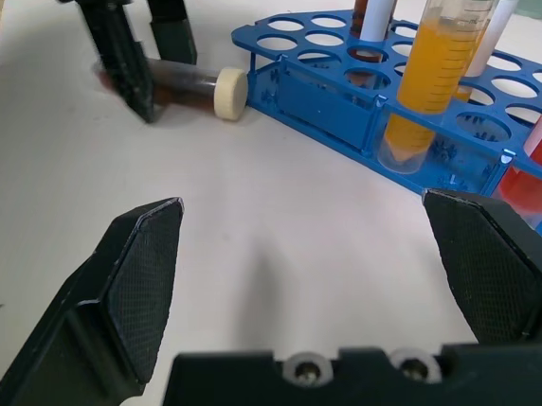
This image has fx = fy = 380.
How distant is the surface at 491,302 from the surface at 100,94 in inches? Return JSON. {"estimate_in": 11.1}
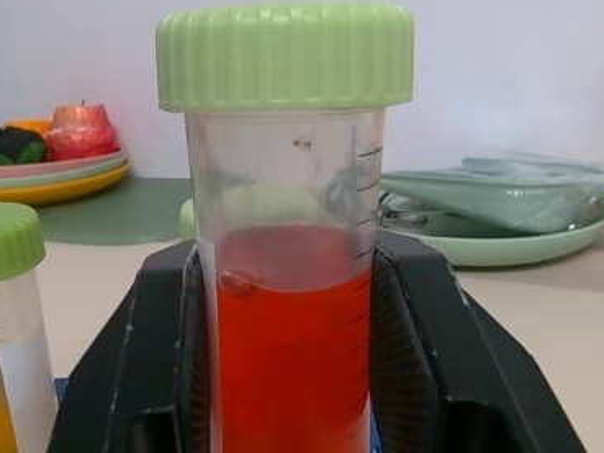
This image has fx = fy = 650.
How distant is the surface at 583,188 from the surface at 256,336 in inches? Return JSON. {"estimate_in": 15.6}
